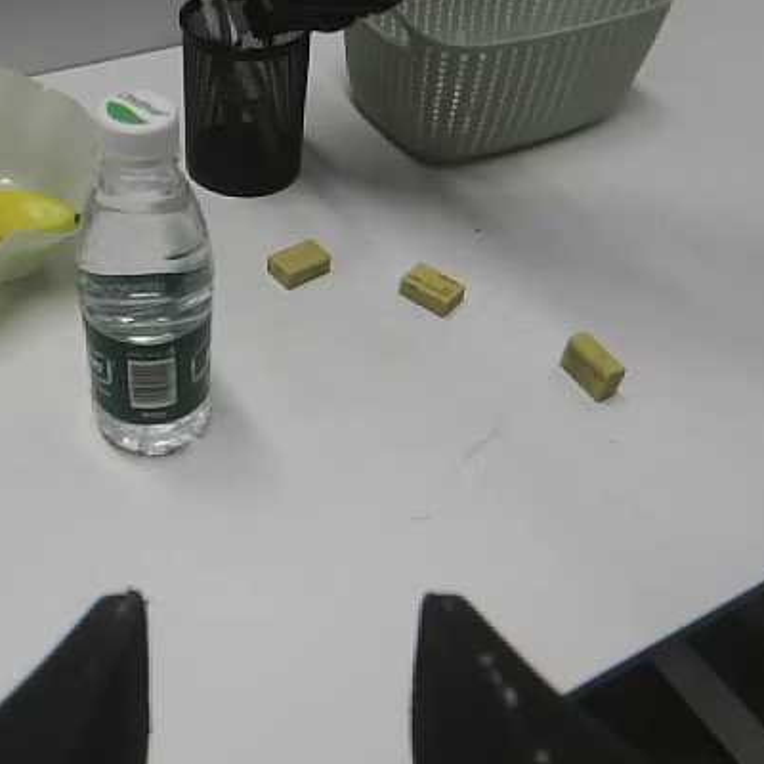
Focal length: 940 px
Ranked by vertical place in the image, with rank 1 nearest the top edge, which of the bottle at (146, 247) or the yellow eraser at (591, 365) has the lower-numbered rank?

The bottle.

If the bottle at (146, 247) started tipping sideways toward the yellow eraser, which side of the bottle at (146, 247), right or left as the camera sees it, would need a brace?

Right.

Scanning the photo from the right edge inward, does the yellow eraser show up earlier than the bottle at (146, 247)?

Yes.

